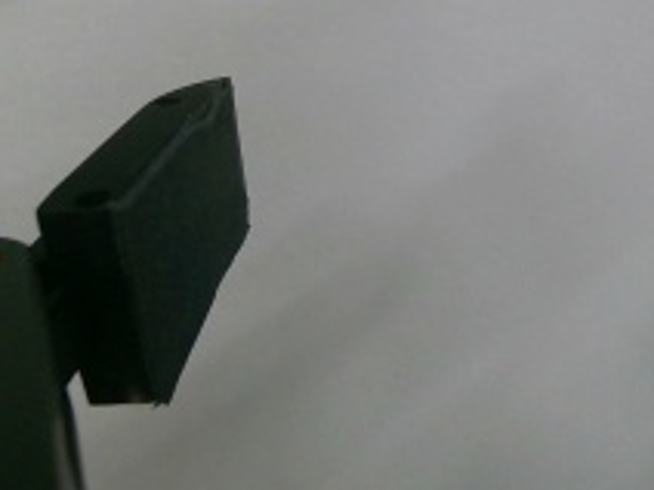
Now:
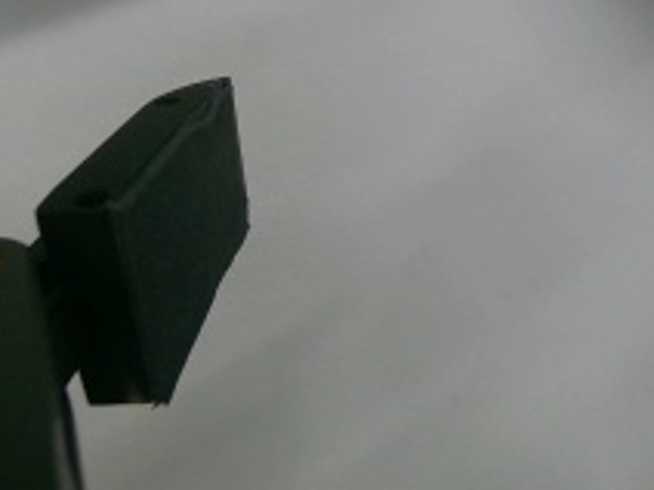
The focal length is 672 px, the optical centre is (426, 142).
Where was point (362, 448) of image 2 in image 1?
[301, 429]
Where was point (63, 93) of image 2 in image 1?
out of view
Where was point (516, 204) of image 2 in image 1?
[466, 170]
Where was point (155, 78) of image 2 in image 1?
[83, 53]
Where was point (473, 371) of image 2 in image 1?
[419, 345]
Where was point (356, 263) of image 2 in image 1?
[295, 237]
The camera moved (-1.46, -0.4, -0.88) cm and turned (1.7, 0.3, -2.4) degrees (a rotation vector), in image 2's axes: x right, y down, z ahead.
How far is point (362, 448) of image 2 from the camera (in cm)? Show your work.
Match in image 1: (301, 429)
Lens distortion: small
With the camera's turn undone = (301, 429) rotated by (-1.7, -0.3, 2.4) degrees = (283, 448)
Parallax in x = 283 − 362 = -79 px
Pixels from centre = 283 − 426 = -143 px
Depth = (focal length × move right − pixels from centre × move ahead) ÷ parallax = (672 × (-1.46) − (-143) × (-0.88)) ÷ (-79) = (-981.12 − 125.84) ÷ (-79) = -1106.96 ÷ (-79) = 14.0 cm
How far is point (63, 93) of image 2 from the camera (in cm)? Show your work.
Match in image 1: out of view, so can't triangulate
Depth ≈ 16.9 cm
